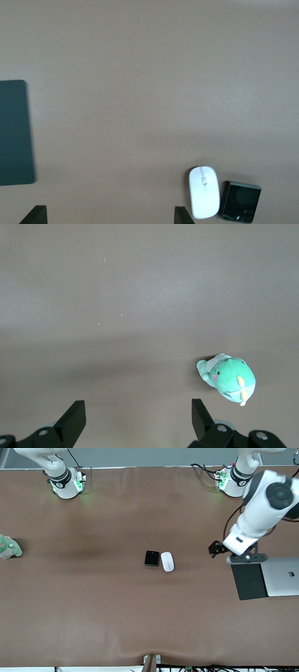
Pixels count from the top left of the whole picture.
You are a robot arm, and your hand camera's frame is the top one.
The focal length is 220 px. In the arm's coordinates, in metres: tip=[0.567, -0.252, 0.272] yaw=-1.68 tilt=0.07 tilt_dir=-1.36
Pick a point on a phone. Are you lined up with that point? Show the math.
Phone: at (241, 201)
Where the gripper would land: (110, 158)
Error right in the picture ≈ 0.278 m
Error up in the picture ≈ -0.103 m
Picture right, in the arm's axes = (cos(yaw), sin(yaw)) = (cos(-1.68), sin(-1.68)) = (-0.109, -0.994)
Picture up, in the arm's axes = (-sin(yaw), cos(yaw)) = (0.994, -0.109)
Move = error right · picture right + error up · picture up = 0.278 · (-0.109, -0.994) + (-0.103) · (0.994, -0.109) = (-0.133, -0.265) m
Goal = tip + move = (0.567, -0.252) + (-0.133, -0.265) = (0.434, -0.517) m
Distance to move = √((-0.133)² + (-0.265)²) = 0.297 m
Lined up (within 0.02 m)? 0.297 ≥ 0.02, so no
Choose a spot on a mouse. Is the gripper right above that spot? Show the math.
Mouse: at (204, 191)
Where the gripper would land: (110, 158)
Error right in the picture ≈ 0.190 m
Error up in the picture ≈ -0.072 m
Picture right, in the arm's axes = (cos(yaw), sin(yaw)) = (cos(-1.68), sin(-1.68)) = (-0.109, -0.994)
Picture up, in the arm's axes = (-sin(yaw), cos(yaw)) = (0.994, -0.109)
Move = error right · picture right + error up · picture up = 0.190 · (-0.109, -0.994) + (-0.072) · (0.994, -0.109) = (-0.092, -0.181) m
Goal = tip + move = (0.567, -0.252) + (-0.092, -0.181) = (0.475, -0.433) m
Distance to move = √((-0.092)² + (-0.181)²) = 0.203 m
Lined up (within 0.02 m)? 0.203 ≥ 0.02, so no
